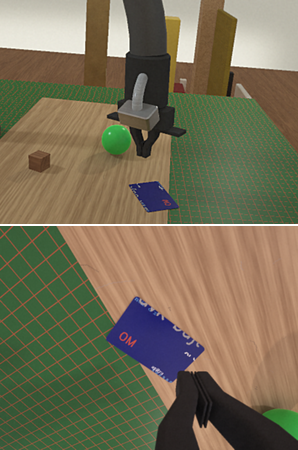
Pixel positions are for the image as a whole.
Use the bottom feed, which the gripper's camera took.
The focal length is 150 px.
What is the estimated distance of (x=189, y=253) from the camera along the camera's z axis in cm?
12.6

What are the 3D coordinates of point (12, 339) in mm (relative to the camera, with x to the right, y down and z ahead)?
(-141, 2, 160)

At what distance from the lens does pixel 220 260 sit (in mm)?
126

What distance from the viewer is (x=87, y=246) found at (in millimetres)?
126

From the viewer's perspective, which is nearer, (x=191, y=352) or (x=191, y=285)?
(x=191, y=285)

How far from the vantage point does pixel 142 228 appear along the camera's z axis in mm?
120

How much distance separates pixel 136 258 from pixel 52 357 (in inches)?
5.20

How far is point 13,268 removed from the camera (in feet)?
0.442

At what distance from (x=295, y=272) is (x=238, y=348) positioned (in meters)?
0.076

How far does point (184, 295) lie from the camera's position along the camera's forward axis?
138mm

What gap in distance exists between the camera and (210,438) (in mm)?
202

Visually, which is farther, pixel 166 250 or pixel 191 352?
pixel 191 352

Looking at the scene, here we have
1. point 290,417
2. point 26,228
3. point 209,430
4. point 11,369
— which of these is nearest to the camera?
point 26,228

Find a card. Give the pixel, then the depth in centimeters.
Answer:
(154, 340), 15.3 centimeters

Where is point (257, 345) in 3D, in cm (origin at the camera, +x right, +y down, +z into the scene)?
(10.6, 0.7, 15.2)

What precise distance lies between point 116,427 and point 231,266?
219mm

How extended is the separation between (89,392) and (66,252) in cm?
14.5

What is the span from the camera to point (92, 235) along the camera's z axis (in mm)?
123
